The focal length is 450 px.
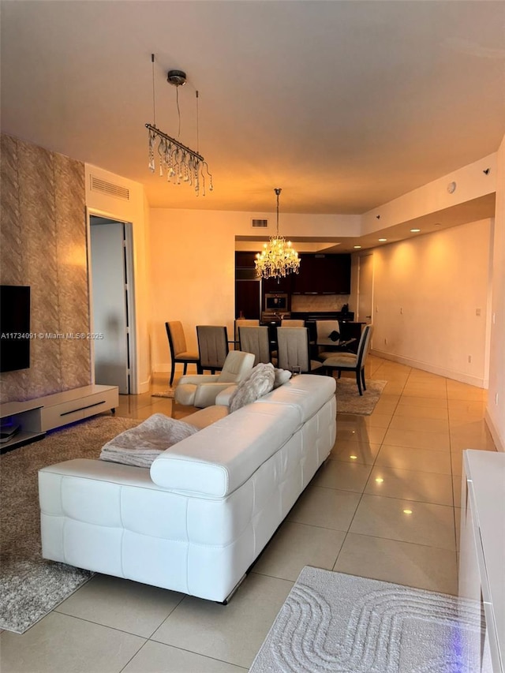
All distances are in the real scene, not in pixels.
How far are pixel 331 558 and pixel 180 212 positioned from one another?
687 centimetres

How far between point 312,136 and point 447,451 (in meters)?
3.24

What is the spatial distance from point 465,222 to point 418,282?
74.4 inches

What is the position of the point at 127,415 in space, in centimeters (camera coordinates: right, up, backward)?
(-150, -95, -538)

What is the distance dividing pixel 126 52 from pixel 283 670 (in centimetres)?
339

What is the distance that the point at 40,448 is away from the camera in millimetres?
4121

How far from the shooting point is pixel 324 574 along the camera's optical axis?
2242 millimetres

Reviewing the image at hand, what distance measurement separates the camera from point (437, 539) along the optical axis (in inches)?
103

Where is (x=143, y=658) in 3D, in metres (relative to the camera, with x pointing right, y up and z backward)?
(-0.42, -1.23, -1.72)

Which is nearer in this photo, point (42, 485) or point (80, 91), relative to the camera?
point (42, 485)

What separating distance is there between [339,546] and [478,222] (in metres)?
6.12

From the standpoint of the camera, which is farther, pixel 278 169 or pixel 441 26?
pixel 278 169

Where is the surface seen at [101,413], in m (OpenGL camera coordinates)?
(-1.83, -0.94, -5.44)

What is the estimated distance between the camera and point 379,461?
3838 mm

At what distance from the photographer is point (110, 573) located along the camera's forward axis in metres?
2.07

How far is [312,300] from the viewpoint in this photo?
1218 centimetres

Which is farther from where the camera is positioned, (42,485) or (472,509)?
(42,485)

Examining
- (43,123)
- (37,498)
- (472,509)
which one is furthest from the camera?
(43,123)

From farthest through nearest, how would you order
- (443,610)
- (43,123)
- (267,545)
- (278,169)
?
(278,169) > (43,123) > (267,545) > (443,610)

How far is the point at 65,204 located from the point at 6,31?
2611 millimetres

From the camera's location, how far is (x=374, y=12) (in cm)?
239

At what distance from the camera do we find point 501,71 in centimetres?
308

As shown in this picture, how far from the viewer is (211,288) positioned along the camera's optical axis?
8.25 meters
